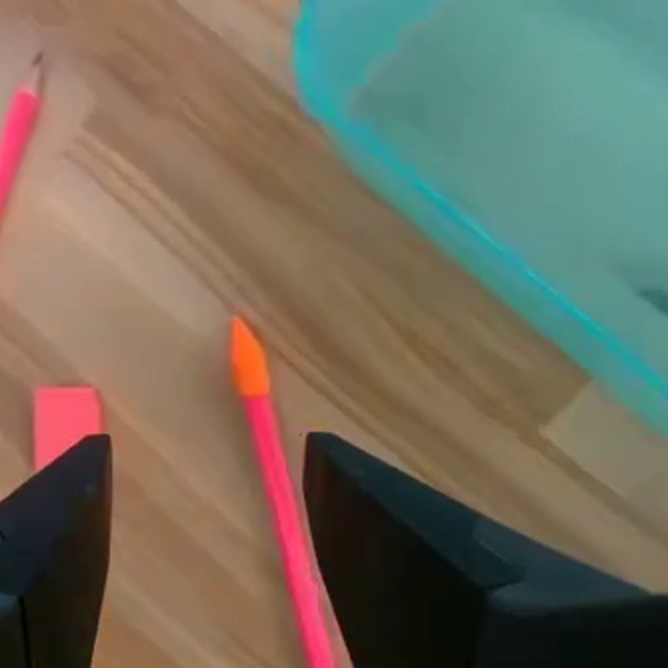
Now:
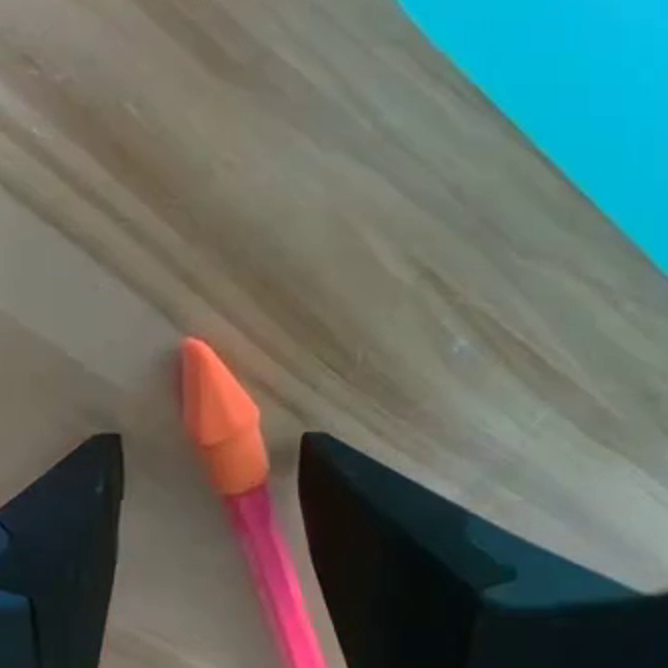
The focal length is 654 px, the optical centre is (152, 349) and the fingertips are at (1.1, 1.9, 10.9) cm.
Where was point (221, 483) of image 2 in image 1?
[242, 391]
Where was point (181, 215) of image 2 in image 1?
[242, 261]
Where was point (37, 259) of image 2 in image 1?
[174, 277]
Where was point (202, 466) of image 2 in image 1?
[235, 383]
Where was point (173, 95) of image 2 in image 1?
[242, 204]
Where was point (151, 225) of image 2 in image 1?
[227, 264]
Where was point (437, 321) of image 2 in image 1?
[378, 328]
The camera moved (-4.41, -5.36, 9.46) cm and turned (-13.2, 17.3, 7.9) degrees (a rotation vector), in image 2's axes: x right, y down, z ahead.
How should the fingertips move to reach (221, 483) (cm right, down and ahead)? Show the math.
In image 1: (242, 391)
Lens distortion: small
With the camera's turn undone = (242, 391) rotated by (13.2, -17.3, -7.9) degrees = (37, 239)
Parallax in y = 239 − 483 = -244 px
Pixels from centre = 239 − 349 = -110 px
Depth = (focal length × move down − pixels from centre × move ahead) / parallax = (654 × (-5.36) − (-110) × 9.46) / (-244) = (-3505.44 − (-1040.6)) / (-244) = -2464.84 / (-244) = 10.1 cm
Right of the camera = (x − centre x) × depth / focal length = (221 − 152) × 10.1 / 654 = 1.1 cm
Down from the camera = (y − centre y) × depth / focal length = (483 − 349) × 10.1 / 654 = 2.1 cm
Offset = (right, down, depth) − fingertips = (1.1, 2.1, 10.1) − (1.1, 1.9, 10.9) = (0.0, 0.2, -0.8) cm
Between the fingers? yes
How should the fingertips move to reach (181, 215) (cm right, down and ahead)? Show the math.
In image 1: (242, 261)
Lens distortion: small
With the camera's turn undone = (242, 261) rotated by (13.2, -17.3, -7.9) degrees = (17, 99)
Parallax in x = 17 − 181 = -164 px
Pixels from centre = 17 − 152 = -135 px
Depth = (focal length × move right − pixels from centre × move ahead) / parallax = (654 × (-4.41) − (-135) × 9.46) / (-164) = (-2884.14 − (-1277.1)) / (-164) = -1607.04 / (-164) = 9.8 cm
Right of the camera = (x − centre x) × depth / focal length = (181 − 152) × 9.8 / 654 = 0.4 cm
Down from the camera = (y − centre y) × depth / focal length = (215 − 349) × 9.8 / 654 = -2.0 cm
Offset = (right, down, depth) − fingertips = (0.4, -2.0, 9.8) − (1.1, 1.9, 10.9) = (-0.7, -3.9, -1.1) cm
Between the fingers? no
